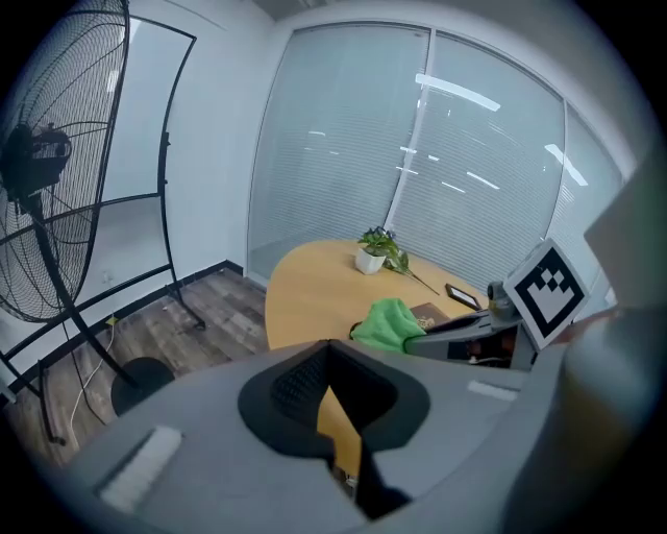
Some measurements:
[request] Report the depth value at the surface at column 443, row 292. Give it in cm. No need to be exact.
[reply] About 52 centimetres
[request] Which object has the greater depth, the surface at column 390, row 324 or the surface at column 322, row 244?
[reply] The surface at column 322, row 244
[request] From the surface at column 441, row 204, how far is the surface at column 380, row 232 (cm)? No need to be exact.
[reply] About 64 centimetres
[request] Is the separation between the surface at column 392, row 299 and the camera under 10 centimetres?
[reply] No
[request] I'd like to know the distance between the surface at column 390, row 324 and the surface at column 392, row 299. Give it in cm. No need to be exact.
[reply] About 3 centimetres
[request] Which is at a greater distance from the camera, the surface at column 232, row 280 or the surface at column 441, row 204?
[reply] The surface at column 232, row 280
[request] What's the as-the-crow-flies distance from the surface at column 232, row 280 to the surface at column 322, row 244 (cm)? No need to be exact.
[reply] About 120 centimetres
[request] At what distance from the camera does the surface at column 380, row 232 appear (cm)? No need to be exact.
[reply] About 44 centimetres
